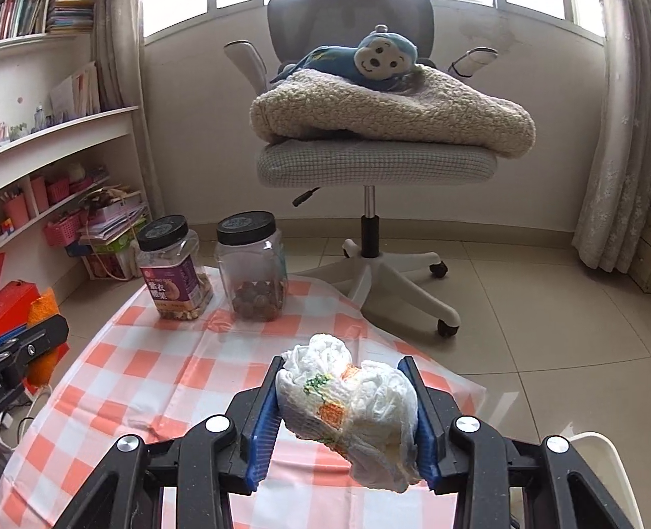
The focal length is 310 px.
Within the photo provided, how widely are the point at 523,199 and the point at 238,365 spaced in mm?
1320

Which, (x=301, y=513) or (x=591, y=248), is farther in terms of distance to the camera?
(x=591, y=248)

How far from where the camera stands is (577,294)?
88.7 cm

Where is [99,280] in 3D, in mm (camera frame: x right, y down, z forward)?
(-1129, 55, 1252)

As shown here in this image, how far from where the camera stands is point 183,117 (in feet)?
3.89

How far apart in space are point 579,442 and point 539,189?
1.22 m

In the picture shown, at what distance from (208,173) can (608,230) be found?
68.84 inches

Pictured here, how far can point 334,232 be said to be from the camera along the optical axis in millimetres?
1383

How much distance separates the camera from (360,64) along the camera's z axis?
494 millimetres

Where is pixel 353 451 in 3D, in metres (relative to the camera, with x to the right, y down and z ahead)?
(0.008, 0.058, 0.085)

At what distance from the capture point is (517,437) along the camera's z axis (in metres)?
0.49

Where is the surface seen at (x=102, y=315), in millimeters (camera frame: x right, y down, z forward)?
(-907, 183, 1007)

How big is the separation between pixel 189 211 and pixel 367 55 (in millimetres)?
1202

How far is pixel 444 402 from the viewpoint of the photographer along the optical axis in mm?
84

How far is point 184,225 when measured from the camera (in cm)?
46.8

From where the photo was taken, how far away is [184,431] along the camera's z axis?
1.037 ft

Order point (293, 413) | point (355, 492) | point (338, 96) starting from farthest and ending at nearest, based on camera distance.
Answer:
point (338, 96) > point (355, 492) > point (293, 413)

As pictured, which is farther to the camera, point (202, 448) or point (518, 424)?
point (518, 424)

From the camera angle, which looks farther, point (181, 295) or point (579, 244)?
point (579, 244)

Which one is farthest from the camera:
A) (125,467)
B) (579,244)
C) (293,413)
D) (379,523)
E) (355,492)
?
(579,244)

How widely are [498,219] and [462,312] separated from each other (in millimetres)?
616

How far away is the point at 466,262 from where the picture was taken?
1129 mm

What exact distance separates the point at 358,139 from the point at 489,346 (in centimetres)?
62.8
